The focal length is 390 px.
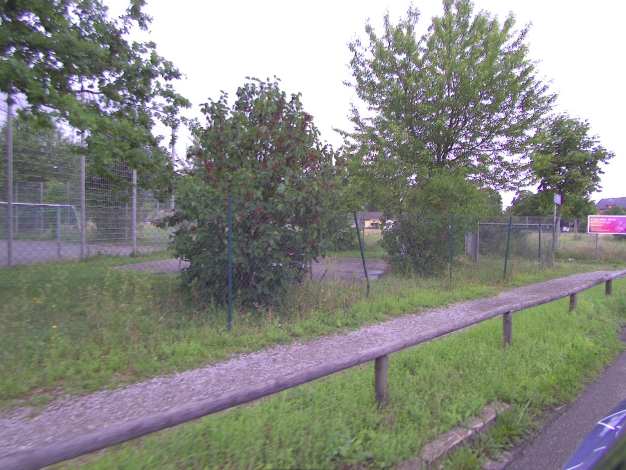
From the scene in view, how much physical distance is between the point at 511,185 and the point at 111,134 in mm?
13702

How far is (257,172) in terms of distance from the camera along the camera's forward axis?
635 cm

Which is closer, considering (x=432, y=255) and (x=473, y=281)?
(x=473, y=281)

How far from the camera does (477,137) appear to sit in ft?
44.5

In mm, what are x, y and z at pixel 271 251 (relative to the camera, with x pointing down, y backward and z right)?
(249, -6067, -660)

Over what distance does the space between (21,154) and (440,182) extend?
12.5 m

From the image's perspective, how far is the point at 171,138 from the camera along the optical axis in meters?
9.81

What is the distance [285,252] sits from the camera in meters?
6.17

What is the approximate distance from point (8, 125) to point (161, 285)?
7.54 metres

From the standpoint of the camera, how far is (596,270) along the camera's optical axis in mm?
14250

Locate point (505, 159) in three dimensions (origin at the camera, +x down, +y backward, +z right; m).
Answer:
(-2.67, -14.66, 7.10)

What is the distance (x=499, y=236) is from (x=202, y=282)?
18.0 m

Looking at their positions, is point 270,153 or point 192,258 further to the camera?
point 270,153

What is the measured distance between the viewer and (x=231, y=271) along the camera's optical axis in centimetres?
614

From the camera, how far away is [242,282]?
252 inches

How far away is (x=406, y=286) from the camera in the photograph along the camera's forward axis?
9581 mm

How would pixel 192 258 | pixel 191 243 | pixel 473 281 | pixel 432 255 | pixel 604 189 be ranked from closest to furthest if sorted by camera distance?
pixel 192 258 < pixel 191 243 < pixel 473 281 < pixel 432 255 < pixel 604 189

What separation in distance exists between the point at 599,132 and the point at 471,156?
8.51 m

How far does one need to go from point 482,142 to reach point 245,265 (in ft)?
37.1

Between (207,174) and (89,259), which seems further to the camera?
(89,259)

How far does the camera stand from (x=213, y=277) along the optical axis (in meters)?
6.16

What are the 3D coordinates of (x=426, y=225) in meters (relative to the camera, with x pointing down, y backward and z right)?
(-0.30, -12.20, 3.51)

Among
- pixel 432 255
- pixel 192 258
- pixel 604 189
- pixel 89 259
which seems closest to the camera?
pixel 192 258
